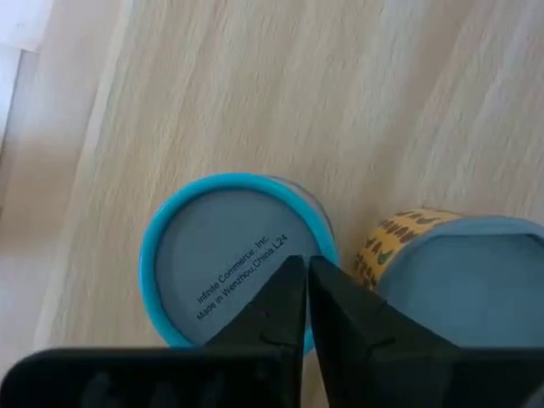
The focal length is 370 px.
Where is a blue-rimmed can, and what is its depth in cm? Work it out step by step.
Pixel: (214, 254)
Edges: (143, 298), (308, 192)
Size in pixels = sqrt((308 - 143)**2 + (298 - 192)**2) = 196 px
Physical size ~ 6.1 cm
Distance = focal length * physical size / size in pixels = 370 * 6.1 / 196 = 11.5 cm
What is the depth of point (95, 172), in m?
0.175
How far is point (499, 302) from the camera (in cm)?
10.7
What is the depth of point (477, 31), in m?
0.150
